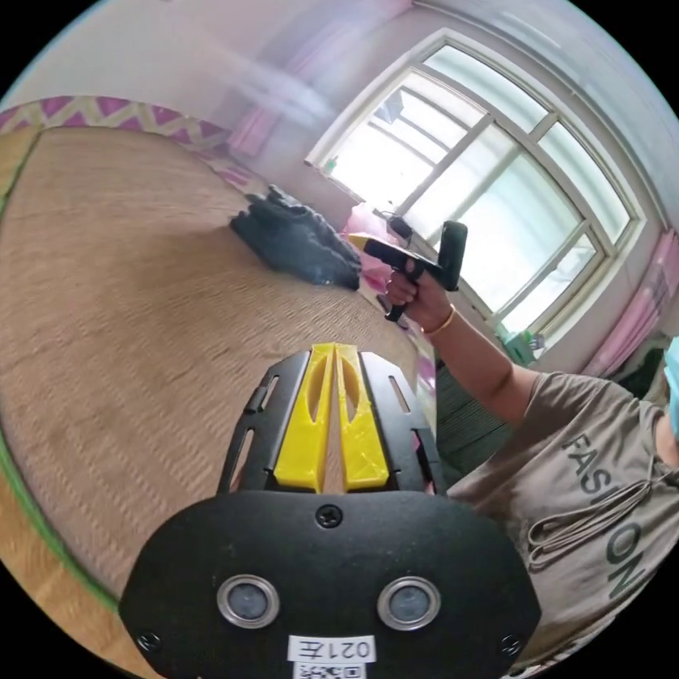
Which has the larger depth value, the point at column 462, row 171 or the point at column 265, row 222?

The point at column 462, row 171

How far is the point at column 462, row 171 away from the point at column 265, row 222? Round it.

206 centimeters

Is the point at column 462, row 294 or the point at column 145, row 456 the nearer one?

The point at column 145, row 456

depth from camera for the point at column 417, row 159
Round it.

171 centimeters

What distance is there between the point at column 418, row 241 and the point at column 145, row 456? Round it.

223 centimeters

